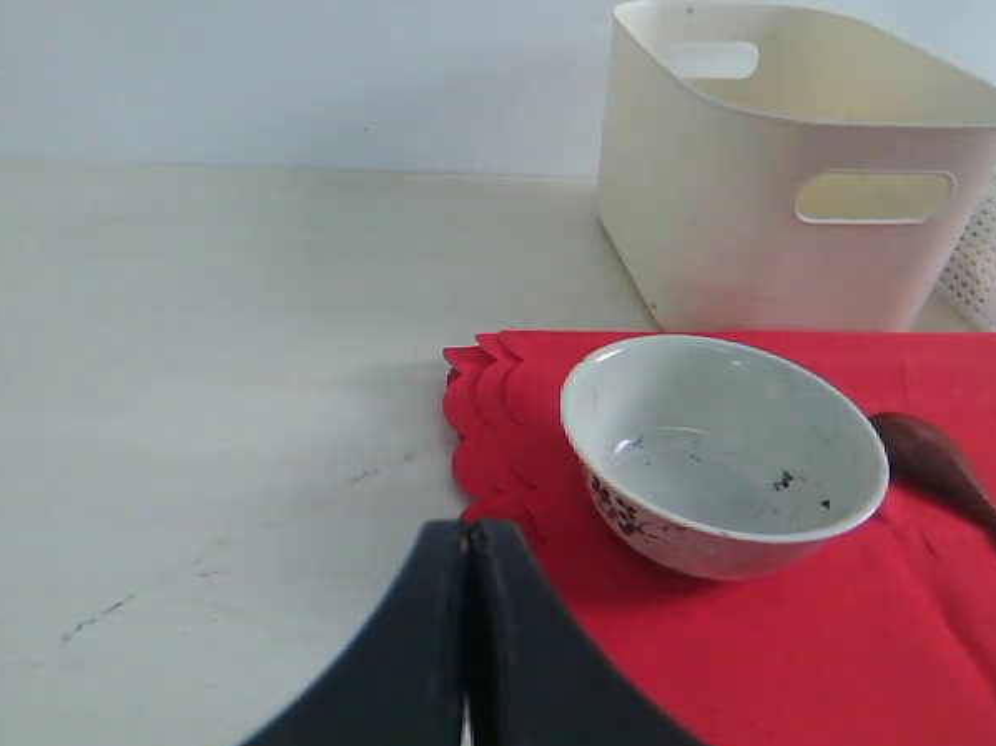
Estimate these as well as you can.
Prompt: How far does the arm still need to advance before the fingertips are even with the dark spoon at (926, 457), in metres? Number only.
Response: 0.220

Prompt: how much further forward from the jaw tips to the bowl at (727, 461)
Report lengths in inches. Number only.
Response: 8.5

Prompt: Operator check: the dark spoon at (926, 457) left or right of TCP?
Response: right

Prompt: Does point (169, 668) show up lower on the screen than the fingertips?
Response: yes

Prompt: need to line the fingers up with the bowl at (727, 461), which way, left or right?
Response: right

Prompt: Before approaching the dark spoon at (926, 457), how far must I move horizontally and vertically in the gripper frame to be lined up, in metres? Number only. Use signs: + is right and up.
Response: (0.197, -0.093)

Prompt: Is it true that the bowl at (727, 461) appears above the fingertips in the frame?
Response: yes

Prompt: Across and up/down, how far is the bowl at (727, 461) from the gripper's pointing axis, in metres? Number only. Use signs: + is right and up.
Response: (0.110, -0.092)

